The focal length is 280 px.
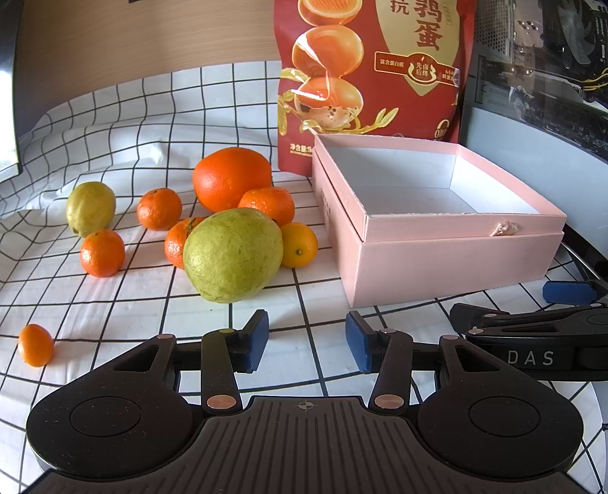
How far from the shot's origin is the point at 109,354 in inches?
5.59

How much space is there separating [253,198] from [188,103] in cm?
25.7

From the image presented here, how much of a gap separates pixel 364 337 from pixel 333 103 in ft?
0.95

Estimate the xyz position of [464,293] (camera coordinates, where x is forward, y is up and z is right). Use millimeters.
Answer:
(191, -33, 122)

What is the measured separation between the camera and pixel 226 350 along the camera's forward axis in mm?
86

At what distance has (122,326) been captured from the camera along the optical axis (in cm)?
16.2

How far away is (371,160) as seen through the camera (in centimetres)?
32.1

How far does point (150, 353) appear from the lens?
0.259 ft

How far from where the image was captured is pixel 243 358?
0.10 meters

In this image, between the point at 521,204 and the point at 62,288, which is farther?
the point at 521,204

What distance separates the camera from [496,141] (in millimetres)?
300

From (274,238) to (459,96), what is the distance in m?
0.32

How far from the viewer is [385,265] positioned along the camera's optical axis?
165 mm

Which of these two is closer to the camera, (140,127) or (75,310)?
(75,310)

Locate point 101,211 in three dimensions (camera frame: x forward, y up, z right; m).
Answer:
(0.242, 0.041, -0.215)

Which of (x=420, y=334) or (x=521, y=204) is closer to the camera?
(x=420, y=334)

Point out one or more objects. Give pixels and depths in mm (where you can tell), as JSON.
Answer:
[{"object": "red snack bag", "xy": [375, 75], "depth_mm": 281}, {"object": "pink open box", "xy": [448, 262], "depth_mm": 170}, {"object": "small kumquat", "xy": [35, 344]}, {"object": "large green guava", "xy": [232, 254], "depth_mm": 153}, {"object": "small green guava", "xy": [90, 208], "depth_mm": 230}]

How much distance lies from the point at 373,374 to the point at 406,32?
35.4 cm
